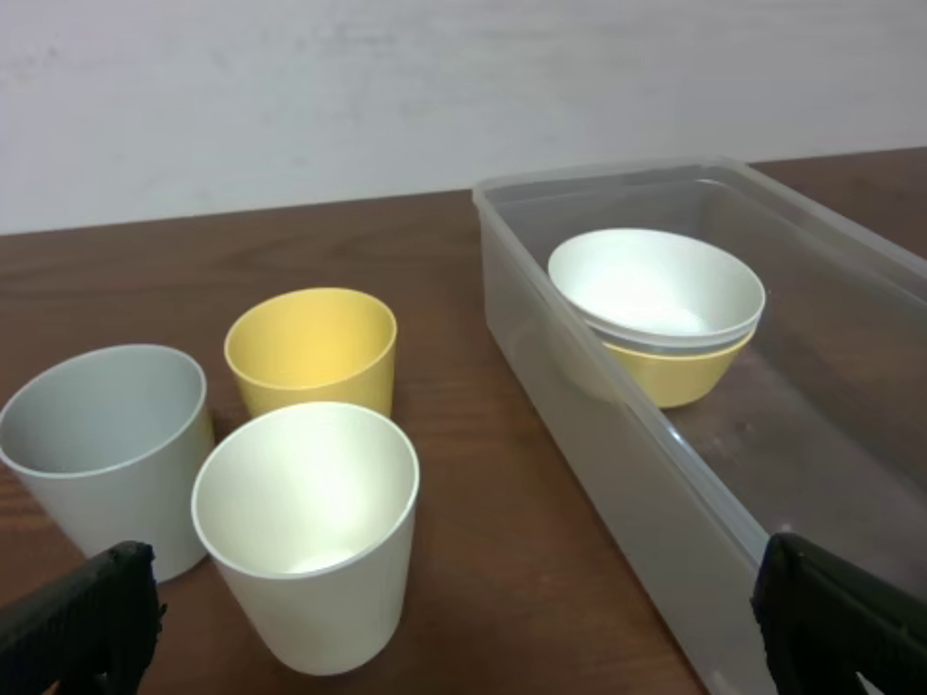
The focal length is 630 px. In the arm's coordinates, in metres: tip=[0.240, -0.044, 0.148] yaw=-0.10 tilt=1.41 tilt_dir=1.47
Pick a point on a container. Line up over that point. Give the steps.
Container: at (868, 441)
Spot straight below the gripper: below the picture
Error right in the picture ≈ 0.234 m
Error up in the picture ≈ 0.188 m
Picture right, in the arm's axes = (cos(yaw), sin(yaw)) = (cos(-0.10), sin(-0.10)) = (0.995, -0.100)
Picture up, in the arm's axes = (-sin(yaw), cos(yaw)) = (0.100, 0.995)
Move = error right × picture right + error up × picture up = 0.234 × (0.995, -0.100) + 0.188 × (0.100, 0.995) = (0.252, 0.164) m
New position = tip + move = (0.240, -0.044) + (0.252, 0.164) = (0.492, 0.120) m
Distance to move = √(0.252² + 0.164²) = 0.301 m
Lined up already (within 0.02 m)? 0.301 ≥ 0.02, so no
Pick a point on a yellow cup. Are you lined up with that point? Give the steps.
Yellow cup: at (313, 338)
Spot straight below the gripper: below the picture
Error right in the picture ≈ -0.063 m
Error up in the picture ≈ 0.202 m
Picture right, in the arm's axes = (cos(yaw), sin(yaw)) = (cos(-0.10), sin(-0.10)) = (0.995, -0.100)
Picture up, in the arm's axes = (-sin(yaw), cos(yaw)) = (0.100, 0.995)
Move = error right × picture right + error up × picture up = -0.063 × (0.995, -0.100) + 0.202 × (0.100, 0.995) = (-0.042, 0.207) m
New position = tip + move = (0.240, -0.044) + (-0.042, 0.207) = (0.198, 0.163) m
Distance to move = √((-0.042)² + 0.207²) = 0.211 m
Lined up (within 0.02 m)? 0.211 ≥ 0.02, so no
